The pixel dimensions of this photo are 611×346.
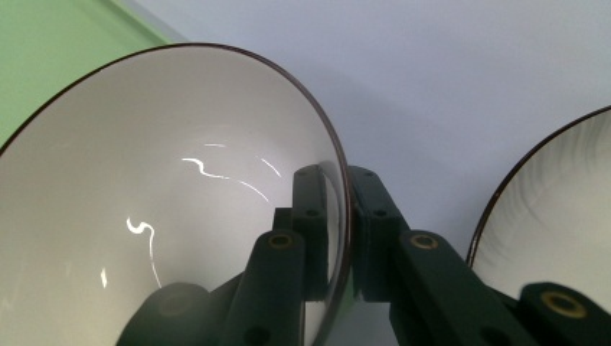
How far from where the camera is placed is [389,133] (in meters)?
0.152

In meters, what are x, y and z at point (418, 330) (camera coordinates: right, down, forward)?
(0.022, 0.030, 0.059)

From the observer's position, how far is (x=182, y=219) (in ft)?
0.421

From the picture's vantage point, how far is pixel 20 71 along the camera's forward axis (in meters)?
0.200

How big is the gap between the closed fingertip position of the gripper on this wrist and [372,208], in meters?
0.034

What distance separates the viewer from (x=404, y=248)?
67mm

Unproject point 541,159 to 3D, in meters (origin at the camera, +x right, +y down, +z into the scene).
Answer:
(0.085, -0.005, 0.112)

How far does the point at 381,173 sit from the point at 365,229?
7.4 cm

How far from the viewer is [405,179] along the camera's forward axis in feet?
0.470

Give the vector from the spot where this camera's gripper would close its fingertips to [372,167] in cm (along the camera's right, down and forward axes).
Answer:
(2.3, -0.9, 3.6)

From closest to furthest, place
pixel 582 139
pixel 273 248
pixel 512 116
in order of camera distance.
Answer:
1. pixel 273 248
2. pixel 582 139
3. pixel 512 116

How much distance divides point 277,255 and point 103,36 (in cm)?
21.1

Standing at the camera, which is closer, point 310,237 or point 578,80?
point 310,237

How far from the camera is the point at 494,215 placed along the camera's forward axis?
10.7 cm

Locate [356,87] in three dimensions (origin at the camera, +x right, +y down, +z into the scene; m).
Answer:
(0.027, -0.045, 0.164)

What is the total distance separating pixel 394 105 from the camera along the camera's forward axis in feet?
0.515

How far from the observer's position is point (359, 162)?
5.92 inches

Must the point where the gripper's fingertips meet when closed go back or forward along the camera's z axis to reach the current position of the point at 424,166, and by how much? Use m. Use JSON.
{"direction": "forward", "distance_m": 0.032}

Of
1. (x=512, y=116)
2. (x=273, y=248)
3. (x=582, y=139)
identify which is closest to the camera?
(x=273, y=248)

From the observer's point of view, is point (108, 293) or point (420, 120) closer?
point (108, 293)

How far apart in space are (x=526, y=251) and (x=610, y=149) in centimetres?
5.0

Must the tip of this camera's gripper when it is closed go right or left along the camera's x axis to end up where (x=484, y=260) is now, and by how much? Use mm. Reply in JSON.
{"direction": "right", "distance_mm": 52}

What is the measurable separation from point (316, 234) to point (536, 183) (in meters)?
0.093

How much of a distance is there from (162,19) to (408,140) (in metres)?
0.173

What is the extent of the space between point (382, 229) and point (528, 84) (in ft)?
0.426

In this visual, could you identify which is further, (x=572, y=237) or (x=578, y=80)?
(x=578, y=80)

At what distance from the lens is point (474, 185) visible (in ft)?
0.452
